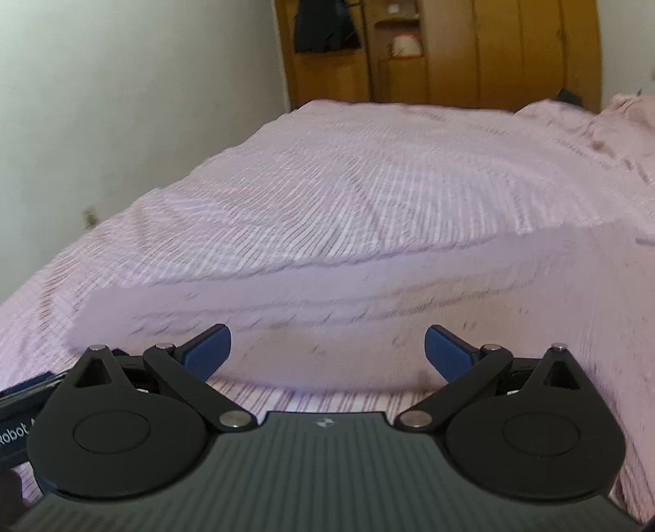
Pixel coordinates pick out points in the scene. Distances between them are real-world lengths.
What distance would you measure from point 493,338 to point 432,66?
2581 mm

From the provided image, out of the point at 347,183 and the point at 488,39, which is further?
the point at 488,39

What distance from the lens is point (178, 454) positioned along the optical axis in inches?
1.75

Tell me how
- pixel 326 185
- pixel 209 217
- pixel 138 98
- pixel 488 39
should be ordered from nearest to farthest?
pixel 209 217 → pixel 326 185 → pixel 138 98 → pixel 488 39

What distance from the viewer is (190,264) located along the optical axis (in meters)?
0.278

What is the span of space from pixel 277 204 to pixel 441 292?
241 millimetres

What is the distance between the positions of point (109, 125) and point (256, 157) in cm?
131.5

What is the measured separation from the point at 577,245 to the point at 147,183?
6.420 feet

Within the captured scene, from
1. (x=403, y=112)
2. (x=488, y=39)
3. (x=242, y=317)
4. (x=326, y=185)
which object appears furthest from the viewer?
(x=488, y=39)

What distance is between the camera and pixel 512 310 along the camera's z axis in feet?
0.645

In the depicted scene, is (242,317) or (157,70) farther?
(157,70)

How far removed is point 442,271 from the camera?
0.793ft

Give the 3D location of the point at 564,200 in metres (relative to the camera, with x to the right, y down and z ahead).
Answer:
(0.348, -0.082, 0.344)

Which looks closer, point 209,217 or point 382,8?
point 209,217

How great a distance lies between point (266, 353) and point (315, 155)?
45.2 cm

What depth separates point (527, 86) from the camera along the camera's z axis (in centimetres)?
185.7

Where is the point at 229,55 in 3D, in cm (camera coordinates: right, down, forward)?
(-81.8, -170.0, 209.6)

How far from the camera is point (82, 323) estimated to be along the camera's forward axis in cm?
21.5

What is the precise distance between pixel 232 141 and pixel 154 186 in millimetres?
924

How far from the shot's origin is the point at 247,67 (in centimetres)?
237.0

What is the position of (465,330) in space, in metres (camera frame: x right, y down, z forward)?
(0.094, 0.050, 0.189)

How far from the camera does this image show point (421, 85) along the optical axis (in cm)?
226.5

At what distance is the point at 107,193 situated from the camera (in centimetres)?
132.5
